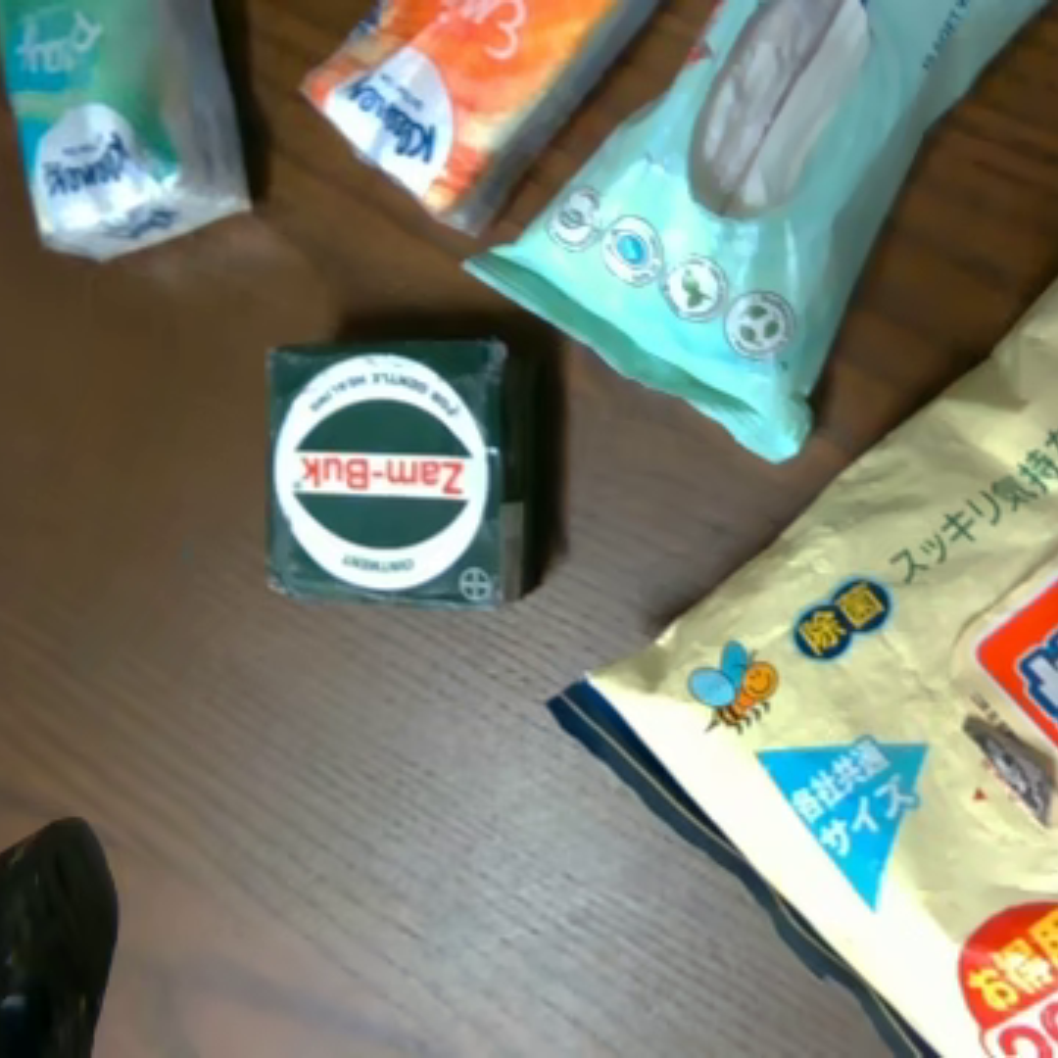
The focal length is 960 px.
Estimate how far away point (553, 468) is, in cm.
24.0
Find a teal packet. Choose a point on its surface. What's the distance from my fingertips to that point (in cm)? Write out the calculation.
Where the fingertips would meet: pixel (564, 875), depth ~ 9.5 cm
Teal packet: pixel (121, 104), depth ~ 22.9 cm
Ahead = object depth - fingertip depth = 22.9 - 9.5 = 13.4 cm
Right of the fingertips ~ -10.8 cm
Down from the fingertips ~ -13.7 cm
Distance = sqrt(ahead**2 + right**2 + down**2) = sqrt(13.4**2 + (-10.8)**2 + (-13.7)**2) = 22.0 cm
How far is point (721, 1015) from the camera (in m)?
0.238
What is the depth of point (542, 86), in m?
0.205
